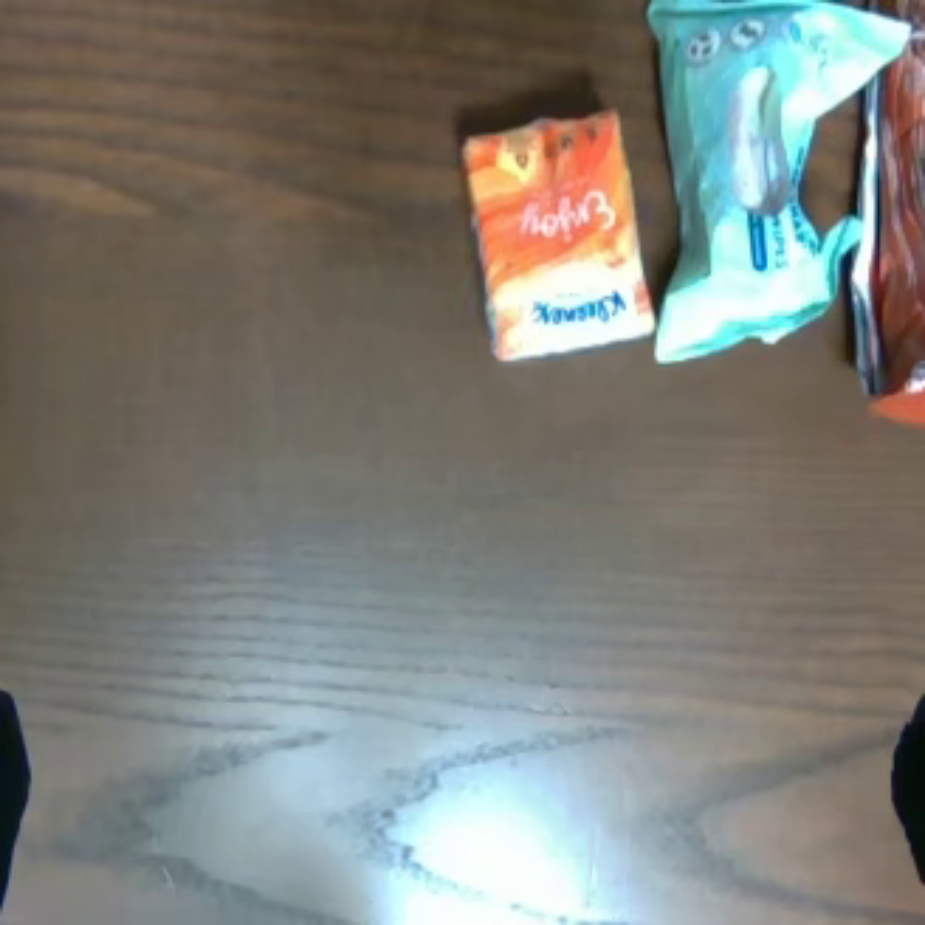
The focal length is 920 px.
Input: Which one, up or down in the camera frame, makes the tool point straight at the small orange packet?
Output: up
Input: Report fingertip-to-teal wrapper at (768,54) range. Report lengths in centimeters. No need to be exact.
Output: 26cm
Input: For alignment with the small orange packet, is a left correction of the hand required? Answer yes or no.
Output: no
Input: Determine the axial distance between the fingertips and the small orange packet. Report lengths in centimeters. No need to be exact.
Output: 23cm
